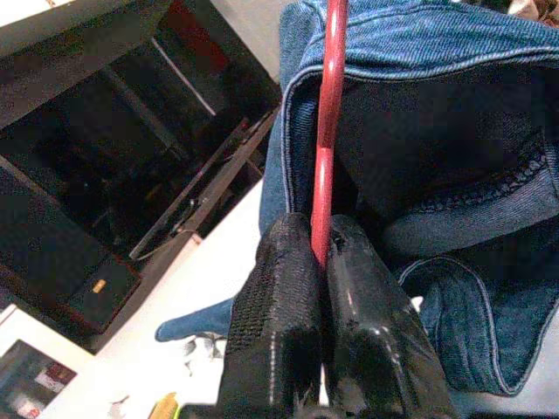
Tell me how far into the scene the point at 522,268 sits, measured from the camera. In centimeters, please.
20.4 centimeters.
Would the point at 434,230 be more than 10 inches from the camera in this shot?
No.
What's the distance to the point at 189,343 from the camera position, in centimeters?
39.0 centimeters.
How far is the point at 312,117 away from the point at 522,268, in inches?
7.0 inches.
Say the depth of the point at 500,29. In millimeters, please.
91 millimeters.
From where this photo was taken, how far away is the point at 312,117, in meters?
0.096 meters.
